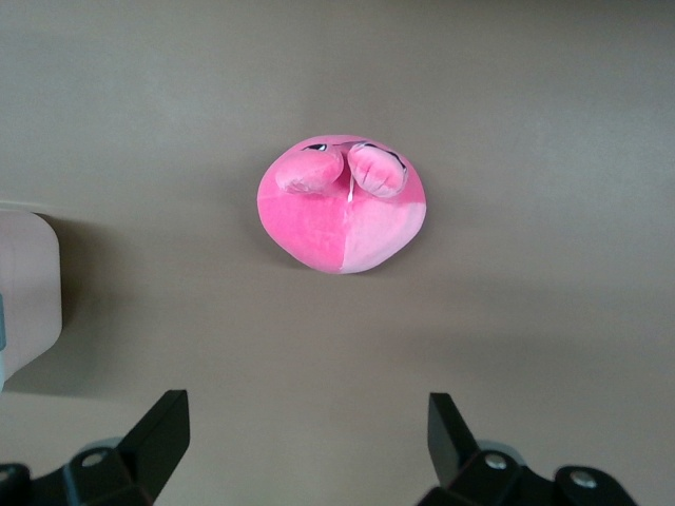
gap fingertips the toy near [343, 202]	9.5 in.
